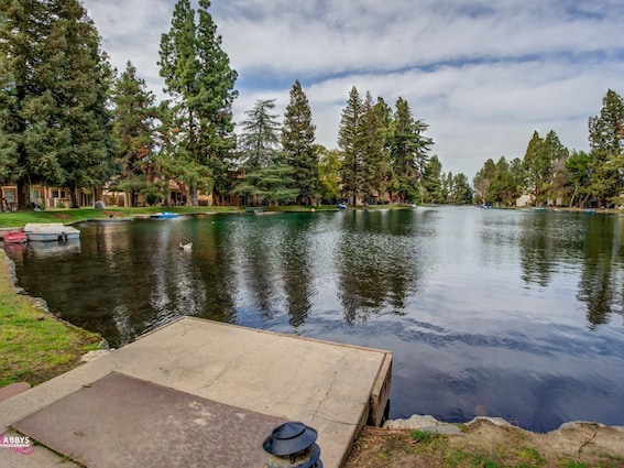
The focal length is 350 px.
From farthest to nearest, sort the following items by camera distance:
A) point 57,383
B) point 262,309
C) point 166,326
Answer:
point 262,309
point 166,326
point 57,383

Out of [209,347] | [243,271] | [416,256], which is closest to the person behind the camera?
[209,347]

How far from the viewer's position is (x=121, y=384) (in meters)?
4.48

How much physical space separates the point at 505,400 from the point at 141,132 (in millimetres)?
48528

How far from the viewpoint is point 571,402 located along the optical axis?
18.6 ft

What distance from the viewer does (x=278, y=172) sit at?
57625 mm

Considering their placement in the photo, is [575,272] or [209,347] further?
[575,272]

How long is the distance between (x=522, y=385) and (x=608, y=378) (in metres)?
1.79

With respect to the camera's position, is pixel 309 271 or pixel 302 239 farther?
pixel 302 239

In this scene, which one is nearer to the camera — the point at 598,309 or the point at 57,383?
the point at 57,383

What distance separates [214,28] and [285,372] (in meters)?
58.0

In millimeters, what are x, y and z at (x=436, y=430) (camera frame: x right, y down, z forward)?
(1414, 2227, 3971)

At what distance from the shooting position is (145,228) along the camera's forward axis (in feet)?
97.3

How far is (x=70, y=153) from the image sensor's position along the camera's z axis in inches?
1175

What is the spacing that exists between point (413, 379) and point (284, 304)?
505 cm

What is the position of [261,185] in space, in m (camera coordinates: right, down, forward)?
(-8.29, -7.94, 57.53)

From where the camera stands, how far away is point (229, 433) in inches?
138

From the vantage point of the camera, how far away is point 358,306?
10.3m

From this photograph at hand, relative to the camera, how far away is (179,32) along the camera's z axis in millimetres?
48418

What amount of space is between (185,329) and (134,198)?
57.9 metres

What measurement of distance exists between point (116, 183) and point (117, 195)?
1588 centimetres

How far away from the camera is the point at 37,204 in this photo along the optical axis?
126 feet

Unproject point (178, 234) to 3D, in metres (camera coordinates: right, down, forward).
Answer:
(-9.94, 0.00, 26.30)
